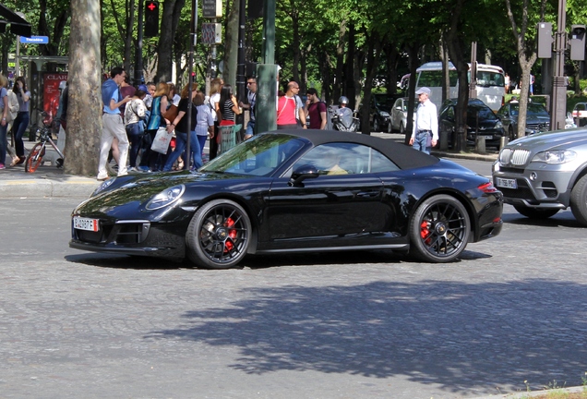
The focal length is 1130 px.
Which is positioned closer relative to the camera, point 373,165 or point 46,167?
point 373,165

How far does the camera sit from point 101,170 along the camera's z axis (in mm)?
18141

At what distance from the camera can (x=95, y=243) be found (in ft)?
32.4

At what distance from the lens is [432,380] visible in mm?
6113

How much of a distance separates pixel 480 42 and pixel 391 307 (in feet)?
101

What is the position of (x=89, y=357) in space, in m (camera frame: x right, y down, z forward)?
(-1.17, 0.91, 6.49)

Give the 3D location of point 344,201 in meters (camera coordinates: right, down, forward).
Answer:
(0.47, 0.02, 10.36)

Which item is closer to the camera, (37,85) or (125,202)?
(125,202)

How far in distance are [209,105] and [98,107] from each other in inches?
127

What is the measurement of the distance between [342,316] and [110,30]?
6682 centimetres

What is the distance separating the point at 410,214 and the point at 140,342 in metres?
4.30

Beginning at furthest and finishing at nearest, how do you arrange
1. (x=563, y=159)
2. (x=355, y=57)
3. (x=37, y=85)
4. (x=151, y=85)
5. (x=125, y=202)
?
1. (x=355, y=57)
2. (x=37, y=85)
3. (x=151, y=85)
4. (x=563, y=159)
5. (x=125, y=202)

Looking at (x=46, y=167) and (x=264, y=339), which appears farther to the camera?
(x=46, y=167)

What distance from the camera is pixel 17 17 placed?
77.8 feet

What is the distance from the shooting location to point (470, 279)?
9.98 metres

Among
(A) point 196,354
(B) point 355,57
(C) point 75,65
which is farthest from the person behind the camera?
(B) point 355,57

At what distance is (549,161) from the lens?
571 inches

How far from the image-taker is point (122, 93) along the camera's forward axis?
21.4 m

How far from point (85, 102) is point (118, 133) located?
1286 millimetres

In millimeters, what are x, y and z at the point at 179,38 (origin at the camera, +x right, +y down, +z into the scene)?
(-6980, -9862, 69438)

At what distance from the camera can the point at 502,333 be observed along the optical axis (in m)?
7.52

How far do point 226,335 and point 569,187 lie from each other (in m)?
8.24

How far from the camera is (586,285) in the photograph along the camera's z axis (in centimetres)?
969
